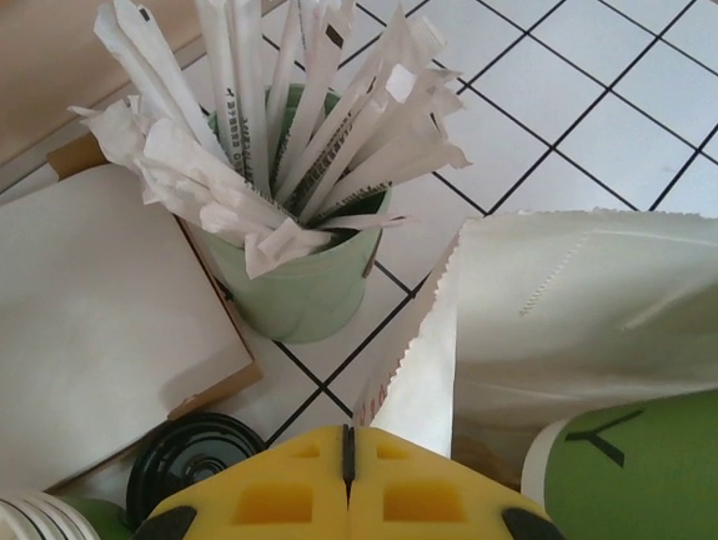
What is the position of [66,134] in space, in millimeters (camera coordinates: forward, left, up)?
(429, 261, 121)

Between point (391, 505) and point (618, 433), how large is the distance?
0.117 meters

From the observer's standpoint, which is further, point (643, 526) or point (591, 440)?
point (591, 440)

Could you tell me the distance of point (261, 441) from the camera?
31.7 centimetres

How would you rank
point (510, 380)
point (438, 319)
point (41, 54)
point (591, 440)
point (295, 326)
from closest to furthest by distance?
point (438, 319), point (591, 440), point (510, 380), point (295, 326), point (41, 54)

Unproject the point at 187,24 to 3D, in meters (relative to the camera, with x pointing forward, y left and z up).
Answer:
(0.470, 0.165, 0.237)

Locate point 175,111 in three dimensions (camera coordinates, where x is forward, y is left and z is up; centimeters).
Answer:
(21.5, 8.1, 7.0)

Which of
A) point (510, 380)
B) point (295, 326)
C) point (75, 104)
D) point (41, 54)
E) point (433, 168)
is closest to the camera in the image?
point (433, 168)

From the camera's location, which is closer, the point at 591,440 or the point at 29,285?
the point at 591,440

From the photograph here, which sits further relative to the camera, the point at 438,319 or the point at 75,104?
the point at 75,104

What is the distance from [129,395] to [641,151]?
47.7 centimetres

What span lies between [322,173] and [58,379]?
0.221 metres

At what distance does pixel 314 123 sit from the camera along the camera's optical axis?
0.776ft

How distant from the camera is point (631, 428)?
0.154 m

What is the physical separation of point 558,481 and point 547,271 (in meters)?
0.071

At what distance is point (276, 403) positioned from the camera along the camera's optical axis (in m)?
0.350

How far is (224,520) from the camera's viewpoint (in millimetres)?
61

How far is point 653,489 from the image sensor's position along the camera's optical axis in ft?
0.449

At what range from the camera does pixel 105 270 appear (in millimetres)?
345

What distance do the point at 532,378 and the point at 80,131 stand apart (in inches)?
16.67

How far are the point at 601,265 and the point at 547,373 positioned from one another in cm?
7.5

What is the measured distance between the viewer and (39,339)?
322 millimetres

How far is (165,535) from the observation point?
58 mm
